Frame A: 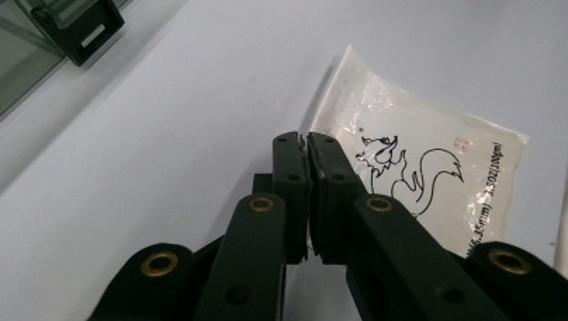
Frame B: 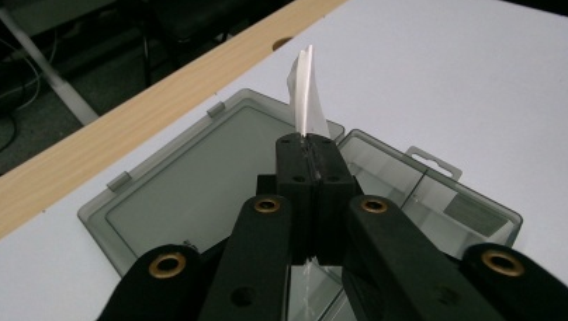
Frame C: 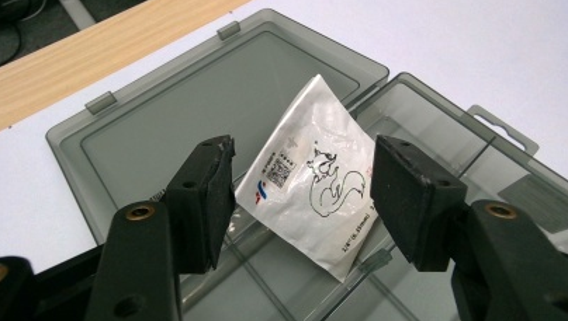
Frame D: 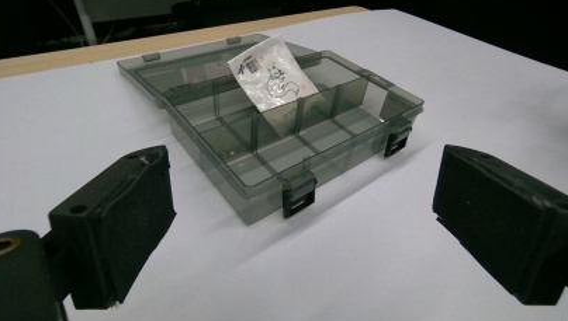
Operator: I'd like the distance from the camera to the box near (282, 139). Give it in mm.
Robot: 281 mm
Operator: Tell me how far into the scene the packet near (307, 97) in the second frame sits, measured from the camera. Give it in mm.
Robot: 139 mm
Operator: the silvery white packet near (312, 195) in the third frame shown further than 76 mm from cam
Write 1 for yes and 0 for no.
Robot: 1
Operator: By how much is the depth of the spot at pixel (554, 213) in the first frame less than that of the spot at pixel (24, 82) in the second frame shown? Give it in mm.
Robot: 1323 mm
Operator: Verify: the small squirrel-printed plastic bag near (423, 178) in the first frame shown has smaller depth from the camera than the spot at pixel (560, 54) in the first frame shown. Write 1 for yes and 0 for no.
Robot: 1
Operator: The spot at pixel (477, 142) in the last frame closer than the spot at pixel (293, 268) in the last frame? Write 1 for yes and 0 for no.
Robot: 0
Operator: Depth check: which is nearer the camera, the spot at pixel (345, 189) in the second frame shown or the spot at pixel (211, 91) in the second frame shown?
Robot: the spot at pixel (345, 189) in the second frame shown
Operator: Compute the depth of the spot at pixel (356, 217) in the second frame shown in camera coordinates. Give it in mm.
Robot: 71 mm
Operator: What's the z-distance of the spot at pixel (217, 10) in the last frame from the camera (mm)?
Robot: 1145 mm
